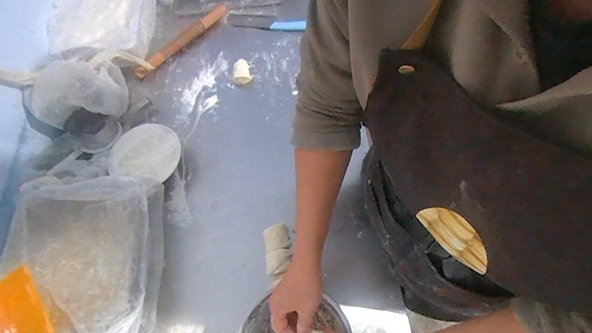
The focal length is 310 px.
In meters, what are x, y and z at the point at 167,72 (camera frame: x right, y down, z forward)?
(-0.377, -0.276, 0.896)

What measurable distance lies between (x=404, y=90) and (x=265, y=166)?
21.32 inches

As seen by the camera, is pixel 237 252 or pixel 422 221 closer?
pixel 422 221

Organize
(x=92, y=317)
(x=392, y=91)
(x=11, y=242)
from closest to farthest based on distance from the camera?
(x=392, y=91) < (x=92, y=317) < (x=11, y=242)

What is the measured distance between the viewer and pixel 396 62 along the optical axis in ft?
0.830

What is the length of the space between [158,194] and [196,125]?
233mm

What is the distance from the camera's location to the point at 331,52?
14.11 inches

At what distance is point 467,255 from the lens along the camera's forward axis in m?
0.299

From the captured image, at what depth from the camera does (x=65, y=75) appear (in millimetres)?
691

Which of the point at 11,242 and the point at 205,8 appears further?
the point at 205,8

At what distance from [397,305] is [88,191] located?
2.256 feet

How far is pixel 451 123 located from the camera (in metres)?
0.250

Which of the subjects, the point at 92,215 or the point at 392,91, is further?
the point at 92,215

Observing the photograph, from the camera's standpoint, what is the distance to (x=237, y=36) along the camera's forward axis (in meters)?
0.950

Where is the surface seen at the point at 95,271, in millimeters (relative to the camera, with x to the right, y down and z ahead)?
(-398, 208, 604)

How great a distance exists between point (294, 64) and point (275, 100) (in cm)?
12.8

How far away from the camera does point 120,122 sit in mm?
775

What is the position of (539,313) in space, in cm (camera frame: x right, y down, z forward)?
(23.5, 14.2, 29.4)

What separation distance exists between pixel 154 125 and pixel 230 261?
0.393 meters

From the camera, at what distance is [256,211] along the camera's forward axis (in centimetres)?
72.7

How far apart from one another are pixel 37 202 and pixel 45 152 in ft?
0.548

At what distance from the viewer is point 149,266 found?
2.019 feet

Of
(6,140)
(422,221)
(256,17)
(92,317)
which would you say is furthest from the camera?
(256,17)
